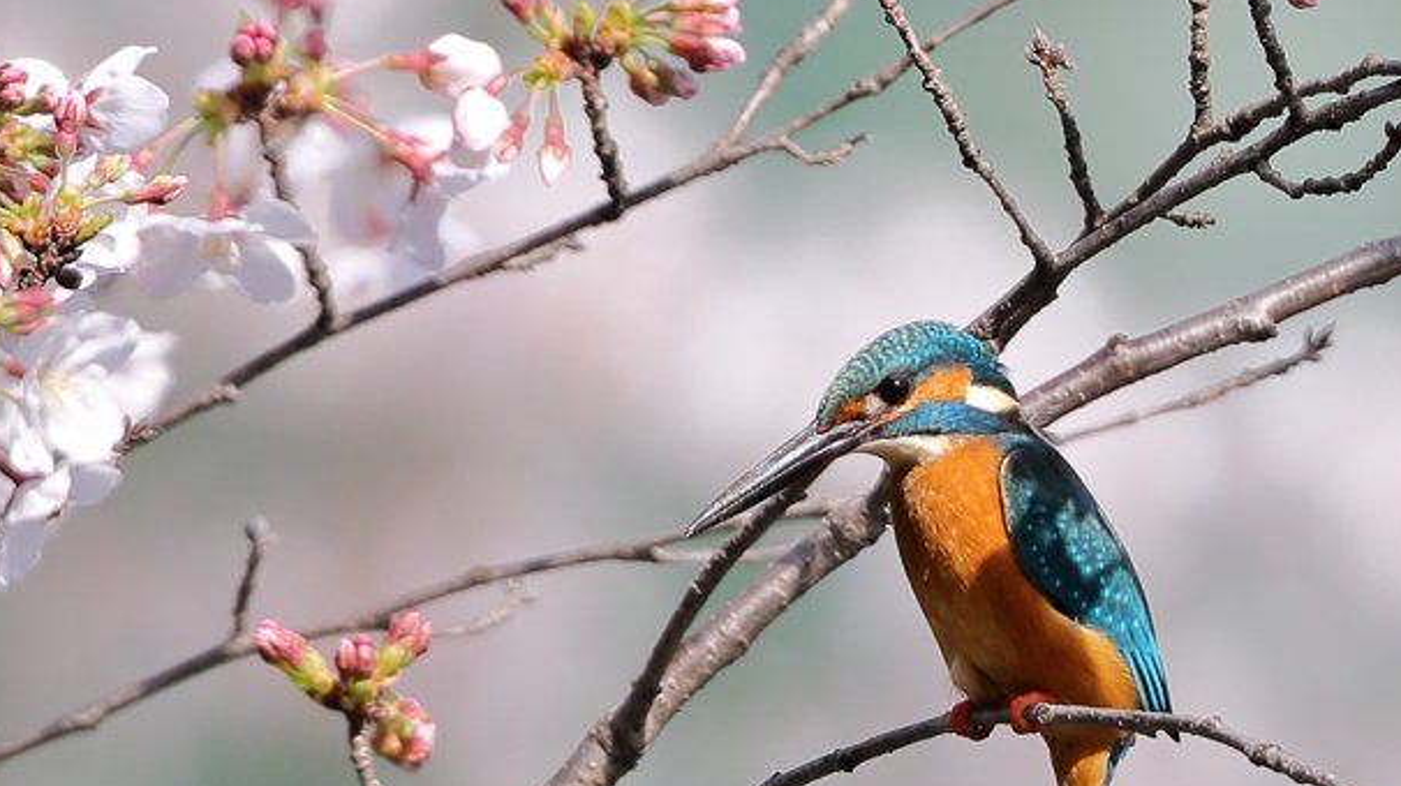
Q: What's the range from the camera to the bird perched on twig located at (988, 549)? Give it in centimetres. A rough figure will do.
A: 67 centimetres
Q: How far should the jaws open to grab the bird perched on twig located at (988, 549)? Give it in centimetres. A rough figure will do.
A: 5 centimetres
